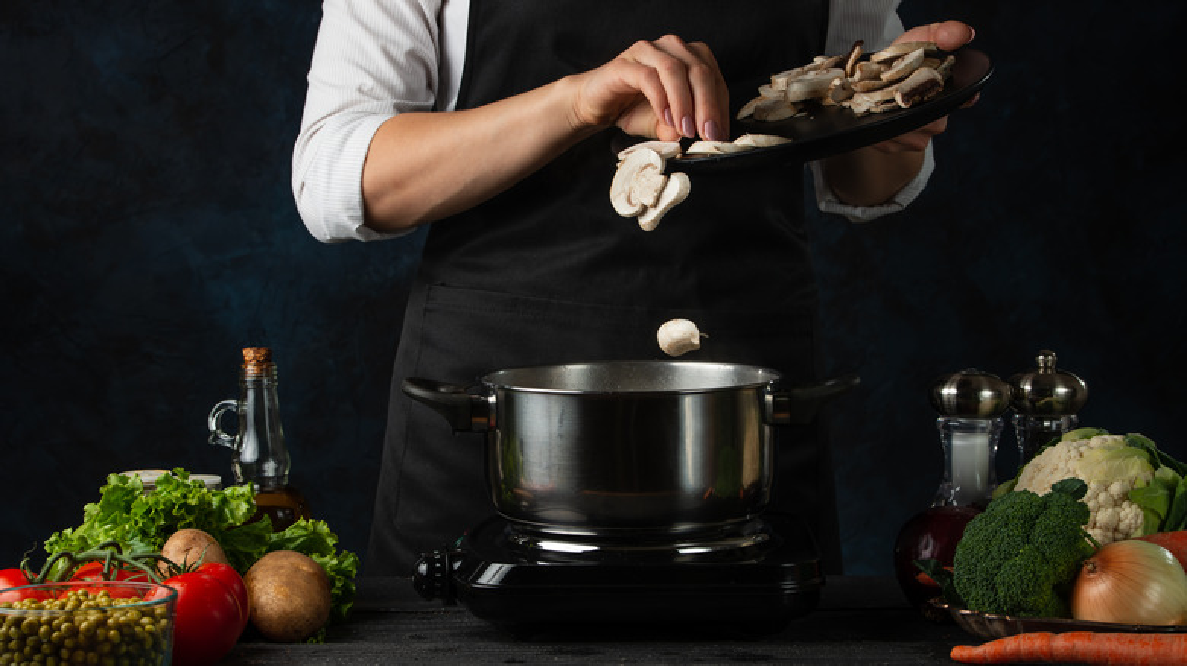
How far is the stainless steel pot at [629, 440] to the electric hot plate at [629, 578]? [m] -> 0.09 m
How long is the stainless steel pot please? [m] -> 0.31 m
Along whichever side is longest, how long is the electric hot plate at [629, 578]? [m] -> 0.28 m
